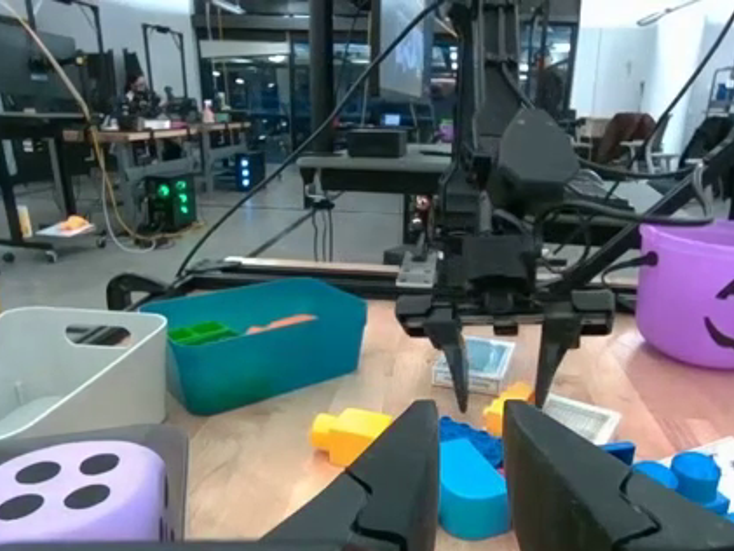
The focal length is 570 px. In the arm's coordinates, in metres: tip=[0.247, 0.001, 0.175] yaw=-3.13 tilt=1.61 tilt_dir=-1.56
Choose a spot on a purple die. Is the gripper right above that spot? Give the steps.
Purple die: pixel (79, 490)
Where the gripper would land: below the picture
Gap right in the picture: about -0.154 m
Gap up in the picture: about 0.110 m
Picture right, in the arm's axes = (cos(yaw), sin(yaw)) = (cos(-3.13), sin(-3.13)) = (-1.000, -0.012)
Picture up, in the arm's axes = (-sin(yaw), cos(yaw)) = (0.012, -1.000)
Move = gap right * picture right + gap up * picture up = -0.154 * (-1.000, -0.012) + 0.110 * (0.012, -1.000) = (0.155, -0.108) m
Target = tip + move = (0.247, 0.001) + (0.155, -0.108) = (0.402, -0.107) m
Distance to move = sqrt(0.155^2 + (-0.108)^2) = 0.189 m
Lined up (within 0.02 m)? 0.189 >= 0.02, so no
